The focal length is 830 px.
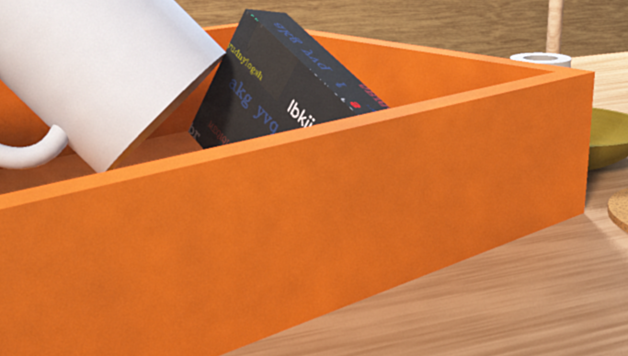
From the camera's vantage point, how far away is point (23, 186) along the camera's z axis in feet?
1.625

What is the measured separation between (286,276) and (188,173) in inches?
2.50

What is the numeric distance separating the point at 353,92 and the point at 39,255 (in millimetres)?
168

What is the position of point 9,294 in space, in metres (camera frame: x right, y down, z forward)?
(-0.092, 0.035, 0.250)

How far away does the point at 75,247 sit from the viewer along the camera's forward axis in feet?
0.854

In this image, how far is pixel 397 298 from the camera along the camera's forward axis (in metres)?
0.350

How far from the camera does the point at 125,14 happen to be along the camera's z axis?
1.186 feet

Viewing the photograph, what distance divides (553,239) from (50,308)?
0.249m

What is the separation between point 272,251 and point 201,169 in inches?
1.87

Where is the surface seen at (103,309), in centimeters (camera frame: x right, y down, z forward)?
(-6.9, 4.3, 27.2)

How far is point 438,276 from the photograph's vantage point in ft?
1.214

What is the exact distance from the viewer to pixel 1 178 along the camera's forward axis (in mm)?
510

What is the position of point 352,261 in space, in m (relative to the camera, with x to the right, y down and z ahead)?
(0.016, 0.034, 0.340)

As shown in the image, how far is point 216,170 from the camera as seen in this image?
0.944 ft

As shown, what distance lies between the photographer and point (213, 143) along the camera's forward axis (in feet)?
1.361

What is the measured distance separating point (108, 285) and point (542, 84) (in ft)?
0.748

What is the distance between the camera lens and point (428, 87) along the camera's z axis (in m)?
0.492

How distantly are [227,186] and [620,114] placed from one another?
344mm
